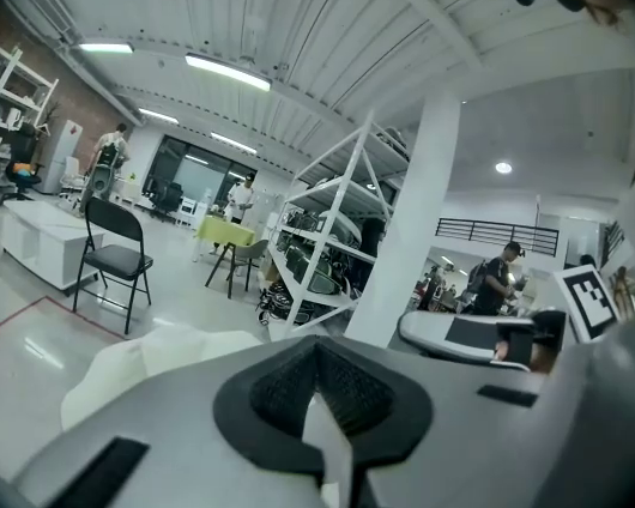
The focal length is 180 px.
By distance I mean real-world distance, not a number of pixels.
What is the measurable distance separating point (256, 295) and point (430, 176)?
2.38 metres

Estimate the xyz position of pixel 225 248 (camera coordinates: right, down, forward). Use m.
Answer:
(-1.071, -0.059, 1.975)

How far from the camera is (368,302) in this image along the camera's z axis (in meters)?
1.27

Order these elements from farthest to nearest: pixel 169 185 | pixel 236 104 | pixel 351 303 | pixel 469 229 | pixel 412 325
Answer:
pixel 469 229 → pixel 169 185 → pixel 236 104 → pixel 351 303 → pixel 412 325

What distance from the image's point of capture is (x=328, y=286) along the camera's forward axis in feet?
4.73

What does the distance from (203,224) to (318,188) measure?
1985 millimetres

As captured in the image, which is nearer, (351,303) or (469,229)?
(351,303)

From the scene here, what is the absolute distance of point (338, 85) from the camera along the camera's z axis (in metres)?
1.82

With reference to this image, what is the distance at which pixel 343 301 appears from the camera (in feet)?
4.91

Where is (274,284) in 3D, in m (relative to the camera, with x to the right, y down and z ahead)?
(-0.514, 0.372, 2.140)

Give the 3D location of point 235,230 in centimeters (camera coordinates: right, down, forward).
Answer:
(-130.6, -36.9, 271.1)

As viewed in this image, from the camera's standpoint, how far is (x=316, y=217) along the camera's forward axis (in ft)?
5.56

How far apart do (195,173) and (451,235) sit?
28.575ft

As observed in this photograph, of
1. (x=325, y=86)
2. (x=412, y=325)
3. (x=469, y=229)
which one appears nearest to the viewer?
(x=412, y=325)

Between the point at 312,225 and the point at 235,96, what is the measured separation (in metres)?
3.15

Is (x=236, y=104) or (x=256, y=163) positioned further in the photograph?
(x=256, y=163)

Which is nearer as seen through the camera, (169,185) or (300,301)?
(300,301)

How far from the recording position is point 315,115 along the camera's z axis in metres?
2.33

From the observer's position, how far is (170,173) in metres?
4.19

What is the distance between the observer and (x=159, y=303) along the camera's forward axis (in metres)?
1.31

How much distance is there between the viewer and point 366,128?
1.11m

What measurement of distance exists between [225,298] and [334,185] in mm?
1737

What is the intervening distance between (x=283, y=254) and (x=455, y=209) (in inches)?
257.24
